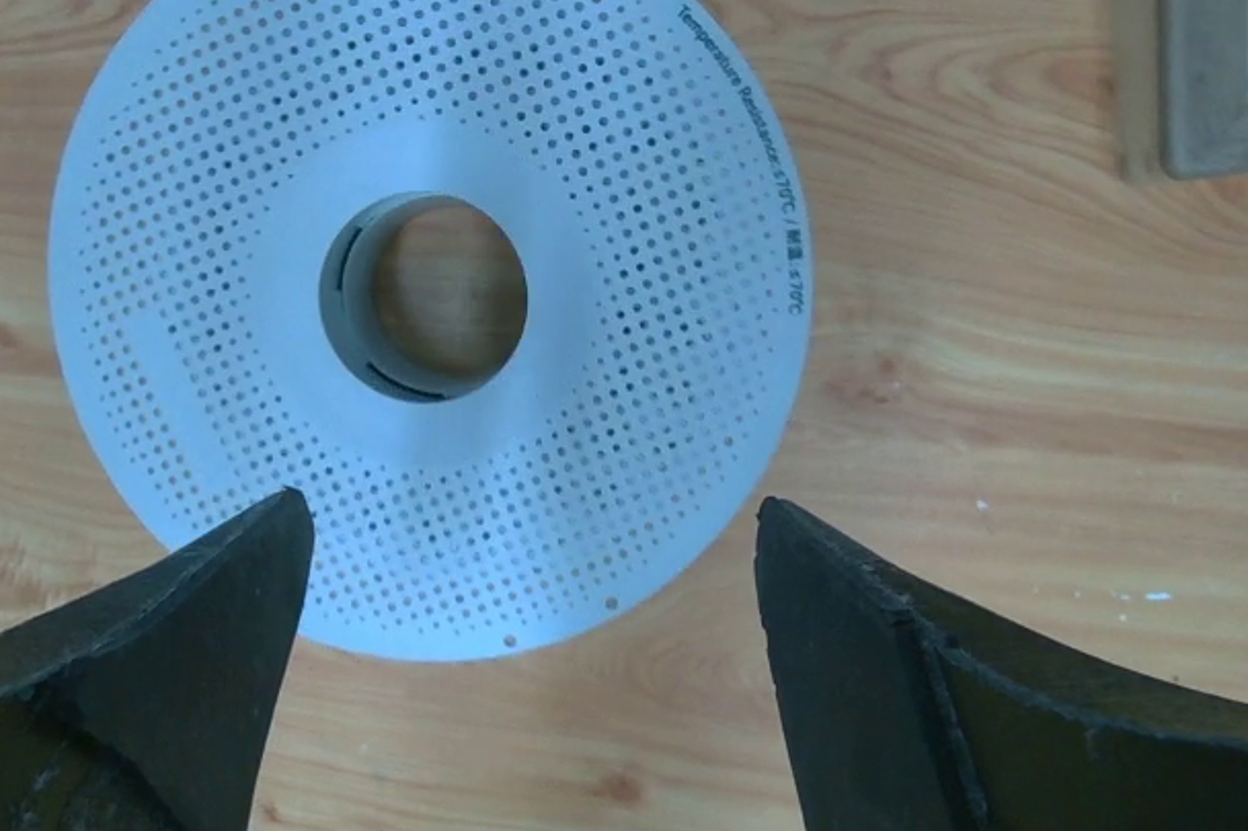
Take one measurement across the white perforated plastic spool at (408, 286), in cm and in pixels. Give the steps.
Physical size ~ 19.7 cm
Endpoints: (52, 286), (809, 286)
Size in pixels = 809 - 52 = 757 px
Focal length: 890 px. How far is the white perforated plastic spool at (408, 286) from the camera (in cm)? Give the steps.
Depth = focal length * physical size / size in pixels = 890 * 19.7 / 757 = 23.2 cm
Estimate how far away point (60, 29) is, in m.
0.29
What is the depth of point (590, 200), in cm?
22.3
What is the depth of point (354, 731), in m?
0.32
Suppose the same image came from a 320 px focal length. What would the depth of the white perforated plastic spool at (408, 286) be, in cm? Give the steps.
Depth = focal length * physical size / size in pixels = 320 * 19.7 / 757 = 8.3 cm
